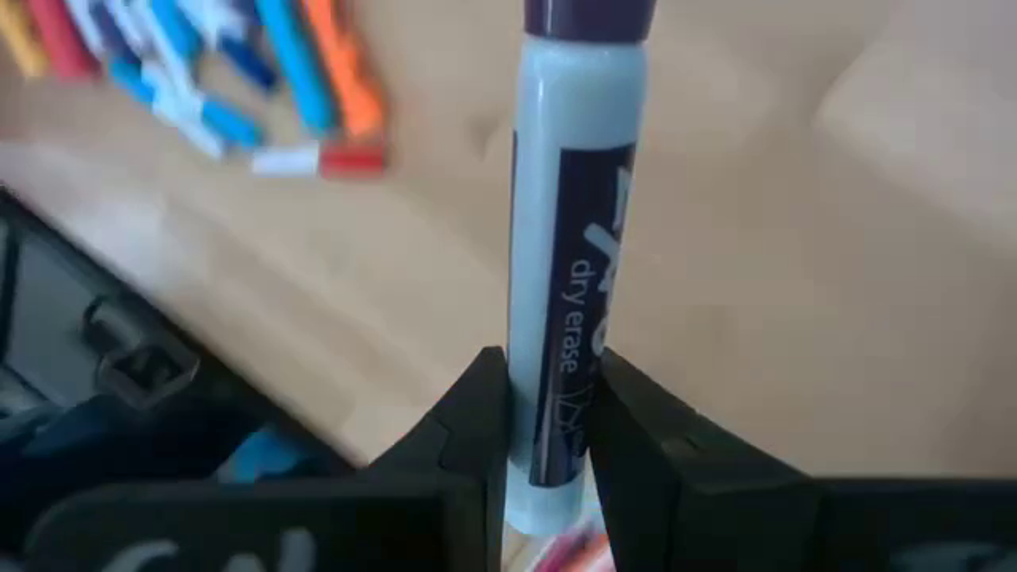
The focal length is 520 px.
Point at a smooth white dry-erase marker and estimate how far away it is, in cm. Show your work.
Pixel: (576, 272)
Opposite edges: (511, 260), (615, 270)
Size in pixels = sqrt((615 - 511)^2 + (270 - 260)^2) = 104 px
Real size: about 1.5 cm
Depth = focal length * real size / size in pixels = 520 * 1.5 / 104 = 7.5 cm
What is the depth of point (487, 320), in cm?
29.0
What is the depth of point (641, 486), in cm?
7.6
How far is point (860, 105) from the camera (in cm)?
20.6
